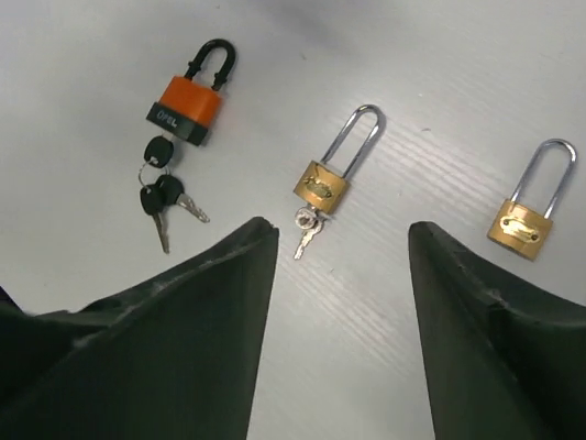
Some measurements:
Estimate the camera's range to the brass padlock located at <519, 228>. Measure in cm. -> 25.7 centimetres
The shackle located at <555, 142> is how far from the camera, in cm? -> 26.7 centimetres
What is the real-world size of the brass padlock located at <519, 228> at its longest, in cm? -> 7.6 centimetres
